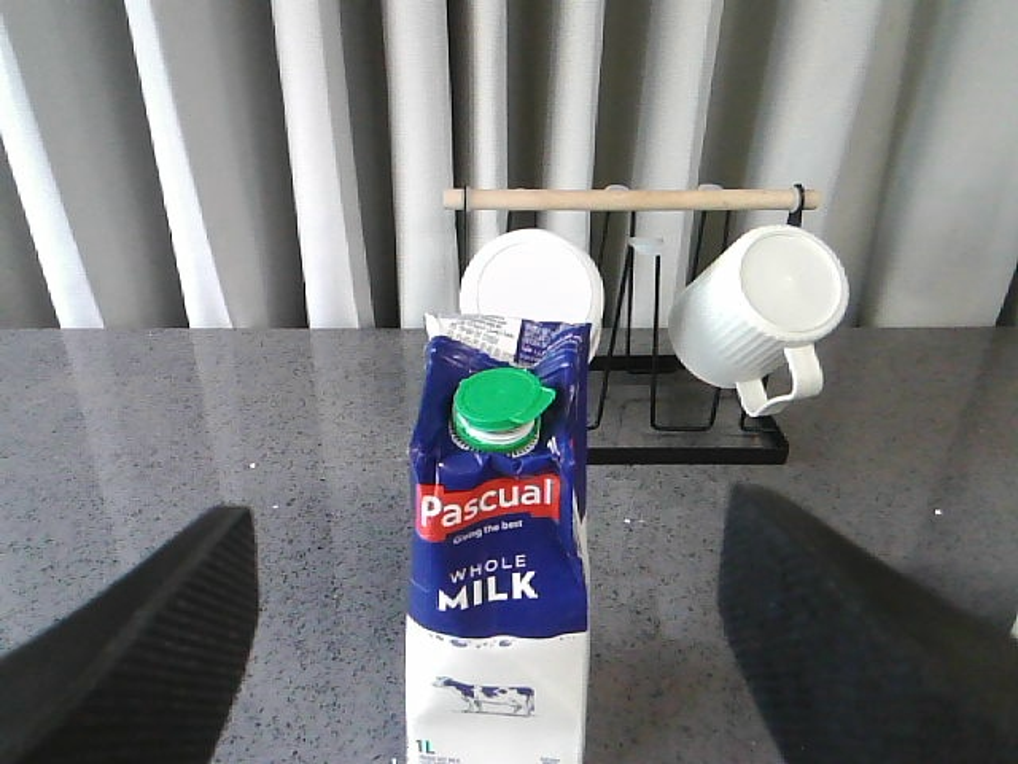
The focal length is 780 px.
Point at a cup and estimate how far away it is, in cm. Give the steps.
Pixel: (751, 317)
Edge pixels: (708, 381), (837, 260)
Span in the image = sqrt((837 - 708)^2 + (381 - 260)^2) = 177 px
True span ≈ 11.1 cm
Distance = focal length * true span / span in the image = 780 * 11.1 / 177 = 48.9 cm
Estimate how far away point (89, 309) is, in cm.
68.4
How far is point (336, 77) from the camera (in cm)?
58.5
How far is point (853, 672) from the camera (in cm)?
7.8
